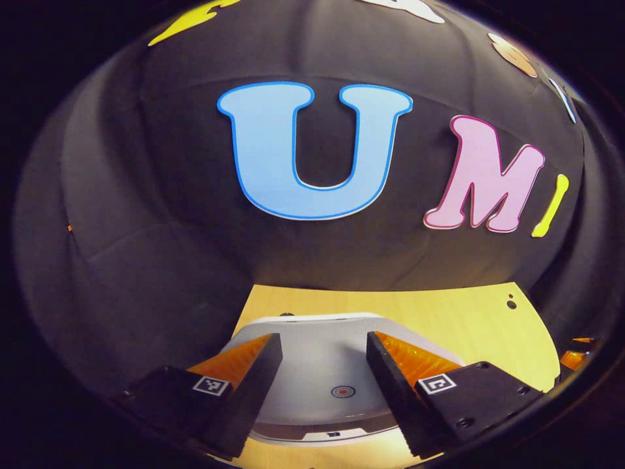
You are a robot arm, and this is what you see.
By how much does the camera's distance to point (223,293) exceed its distance to point (430,184)?

268 mm.

Please compute the straight-line distance between point (316,120) and point (471,294).

837 mm.

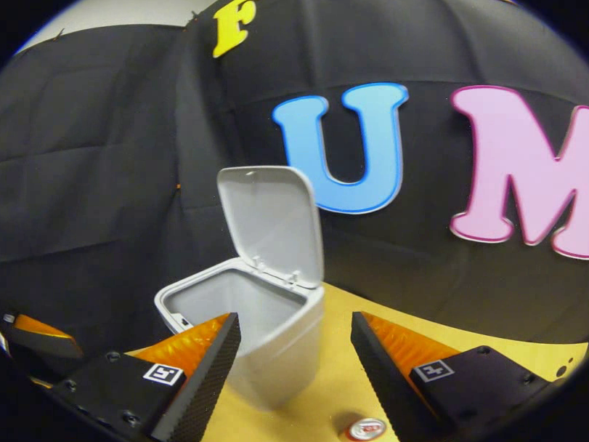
Please compute the straight-line distance between the open bin at (271,343) and point (435,350).

213 mm.

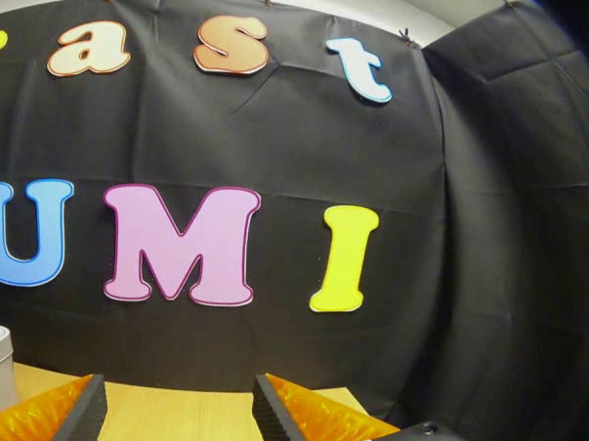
Please compute the straight-line distance between point (0,347) and the desk at (204,432).

484 mm.

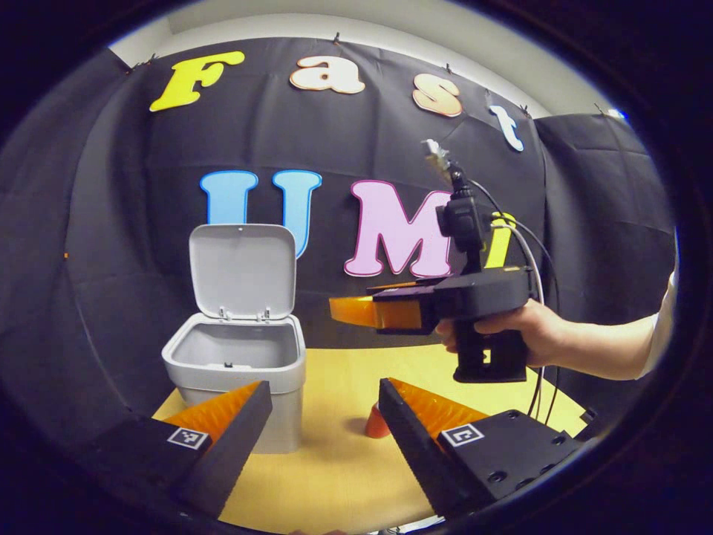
Please compute the straight-line distance between point (241,114) and the grey desktop bin at (236,371).

702 mm.

